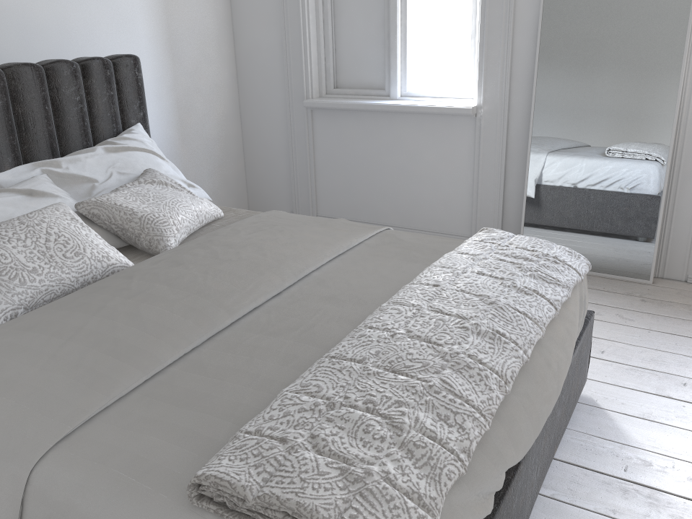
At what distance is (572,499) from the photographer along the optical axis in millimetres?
1804

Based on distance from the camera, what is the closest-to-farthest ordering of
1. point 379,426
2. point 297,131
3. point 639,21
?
point 379,426, point 639,21, point 297,131

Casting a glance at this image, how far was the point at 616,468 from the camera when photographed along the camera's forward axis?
6.28 ft

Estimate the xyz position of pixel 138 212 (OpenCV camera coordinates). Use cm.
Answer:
(-72, -16, 222)

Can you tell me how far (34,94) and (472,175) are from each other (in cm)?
224

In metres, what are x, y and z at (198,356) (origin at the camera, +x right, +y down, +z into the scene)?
(-0.35, 0.23, 1.52)

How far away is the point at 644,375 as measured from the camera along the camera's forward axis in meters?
2.39

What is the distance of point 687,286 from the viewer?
3.13 metres

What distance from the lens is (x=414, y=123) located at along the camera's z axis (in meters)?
3.68

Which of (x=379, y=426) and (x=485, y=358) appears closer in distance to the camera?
(x=379, y=426)

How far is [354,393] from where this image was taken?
1248 mm

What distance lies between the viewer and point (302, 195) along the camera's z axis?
167 inches

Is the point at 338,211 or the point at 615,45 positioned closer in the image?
the point at 615,45

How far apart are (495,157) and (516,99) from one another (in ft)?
1.07

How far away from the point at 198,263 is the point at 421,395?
35.8 inches

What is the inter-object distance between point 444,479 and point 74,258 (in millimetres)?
1342

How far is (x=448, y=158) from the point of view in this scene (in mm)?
3649

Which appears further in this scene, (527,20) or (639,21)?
(527,20)

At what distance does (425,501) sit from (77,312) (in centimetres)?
106

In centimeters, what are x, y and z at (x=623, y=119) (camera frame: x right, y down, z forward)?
(132, -67, 306)

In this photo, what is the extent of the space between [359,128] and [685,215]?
184cm

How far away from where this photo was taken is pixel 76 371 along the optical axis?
4.63ft

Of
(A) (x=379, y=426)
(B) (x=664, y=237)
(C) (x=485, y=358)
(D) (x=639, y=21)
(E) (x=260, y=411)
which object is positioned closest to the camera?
(A) (x=379, y=426)
